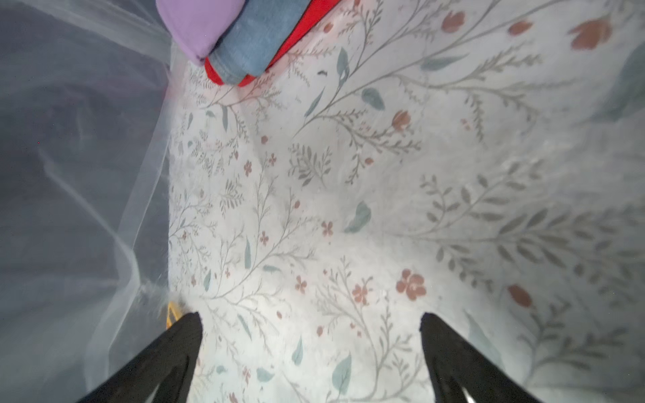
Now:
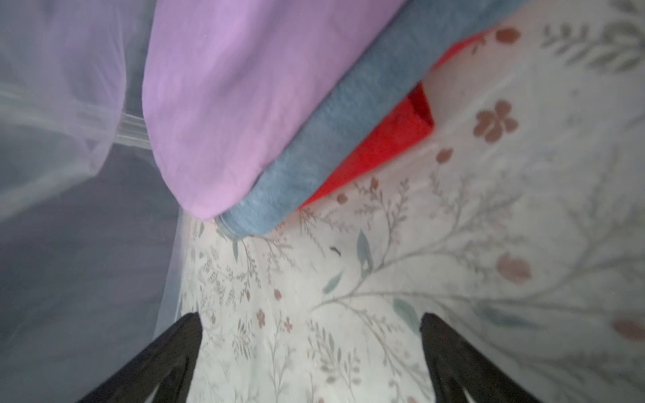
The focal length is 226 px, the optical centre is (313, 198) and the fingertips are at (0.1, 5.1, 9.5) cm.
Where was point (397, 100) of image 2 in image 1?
out of view
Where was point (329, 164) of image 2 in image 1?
out of view
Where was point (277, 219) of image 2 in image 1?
[269, 44]
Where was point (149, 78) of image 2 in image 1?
out of view
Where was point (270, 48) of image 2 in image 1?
out of view
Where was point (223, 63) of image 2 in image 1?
out of view
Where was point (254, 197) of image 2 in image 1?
[248, 14]
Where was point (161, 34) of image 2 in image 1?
out of view
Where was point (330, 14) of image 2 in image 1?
out of view
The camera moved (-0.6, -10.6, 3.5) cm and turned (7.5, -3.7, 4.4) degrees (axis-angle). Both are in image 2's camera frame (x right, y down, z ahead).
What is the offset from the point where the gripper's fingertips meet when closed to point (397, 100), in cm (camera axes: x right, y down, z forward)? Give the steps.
Same point in image 1: out of view, so can't triangulate
Depth ≈ 9.5 cm
Right of the camera ≈ 3.6 cm
Down from the camera ≈ -3.8 cm
Offset = (right, down, depth) − fingertips = (3.6, -3.8, 9.5) − (0.1, 5.1, 9.5) = (3.5, -8.9, 0.0) cm
Between the fingers? no
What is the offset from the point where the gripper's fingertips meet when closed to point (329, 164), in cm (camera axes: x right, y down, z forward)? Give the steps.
Same point in image 1: out of view, so can't triangulate
Depth ≈ 12.3 cm
Right of the camera ≈ 0.9 cm
Down from the camera ≈ -1.7 cm
Offset = (right, down, depth) − fingertips = (0.9, -1.7, 12.3) − (0.1, 5.1, 9.5) = (0.8, -6.8, 2.8) cm
Between the fingers? no
